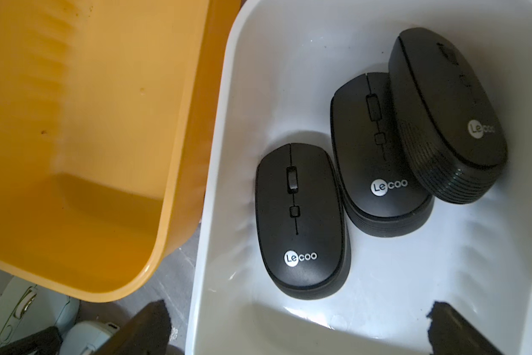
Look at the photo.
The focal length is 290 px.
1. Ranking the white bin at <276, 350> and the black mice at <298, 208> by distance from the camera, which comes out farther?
The white bin
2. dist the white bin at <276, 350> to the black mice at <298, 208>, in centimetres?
11.0 cm
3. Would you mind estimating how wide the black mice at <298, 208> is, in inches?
2.2 in
